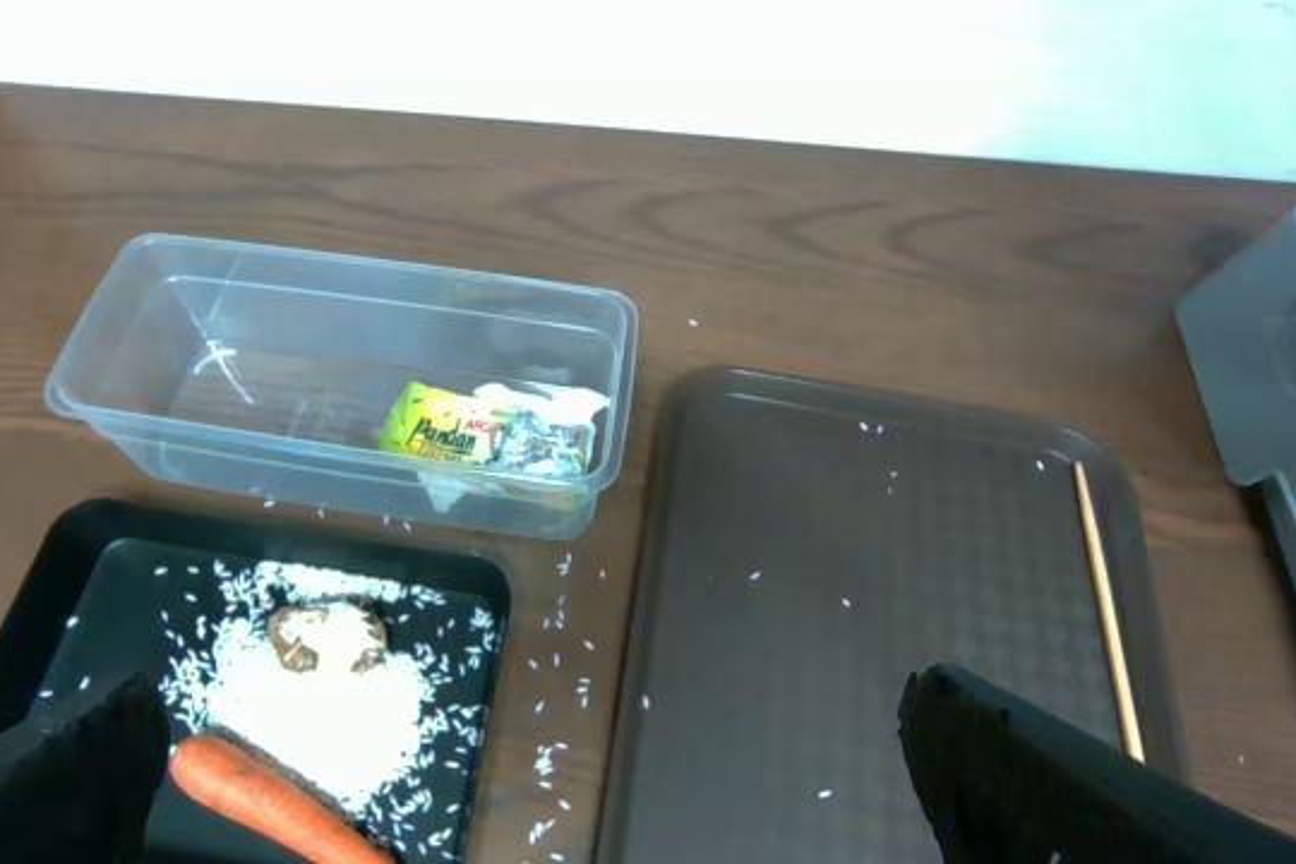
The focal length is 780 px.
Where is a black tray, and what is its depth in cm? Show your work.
Pixel: (769, 668)
Endpoints: (634, 616), (1155, 616)
Size in pixels = 1155 - 634 = 521 px
Real size: about 31.1 cm
Distance from the camera = focal length * real size / size in pixels = 780 * 31.1 / 521 = 46.6 cm
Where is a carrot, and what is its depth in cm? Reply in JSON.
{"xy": [226, 781], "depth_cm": 39.4}
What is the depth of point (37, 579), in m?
0.433
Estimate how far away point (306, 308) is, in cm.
51.1
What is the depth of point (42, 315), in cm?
57.2
